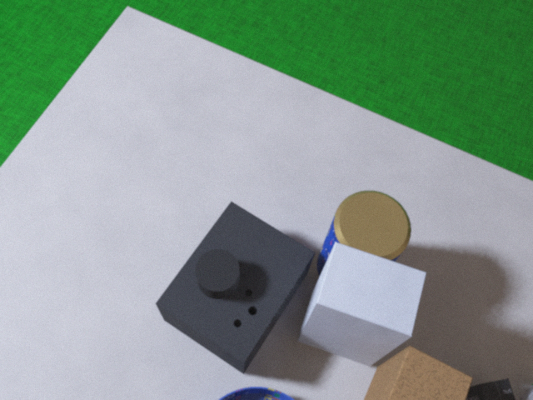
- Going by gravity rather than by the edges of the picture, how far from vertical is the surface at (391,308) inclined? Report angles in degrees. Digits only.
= 90
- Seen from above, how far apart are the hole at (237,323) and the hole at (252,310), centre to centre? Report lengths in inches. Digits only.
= 0.7
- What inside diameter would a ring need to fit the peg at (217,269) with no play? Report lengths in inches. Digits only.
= 1.5
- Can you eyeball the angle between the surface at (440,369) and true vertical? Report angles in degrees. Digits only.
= 90
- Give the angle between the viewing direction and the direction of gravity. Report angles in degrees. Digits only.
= 25
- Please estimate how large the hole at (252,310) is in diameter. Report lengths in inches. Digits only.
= 0.3
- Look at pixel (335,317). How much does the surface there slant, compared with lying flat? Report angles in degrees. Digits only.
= 90
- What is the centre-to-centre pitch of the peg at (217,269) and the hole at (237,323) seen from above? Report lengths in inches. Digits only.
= 1.7
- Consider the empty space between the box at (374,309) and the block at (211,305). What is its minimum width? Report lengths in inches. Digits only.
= 0.6
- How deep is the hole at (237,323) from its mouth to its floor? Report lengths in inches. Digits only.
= 0.3
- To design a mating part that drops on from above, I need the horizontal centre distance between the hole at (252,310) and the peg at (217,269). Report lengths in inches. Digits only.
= 1.7
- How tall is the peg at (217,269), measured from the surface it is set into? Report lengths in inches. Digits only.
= 1.0
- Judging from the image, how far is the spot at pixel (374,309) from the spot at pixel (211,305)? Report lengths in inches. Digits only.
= 5.9
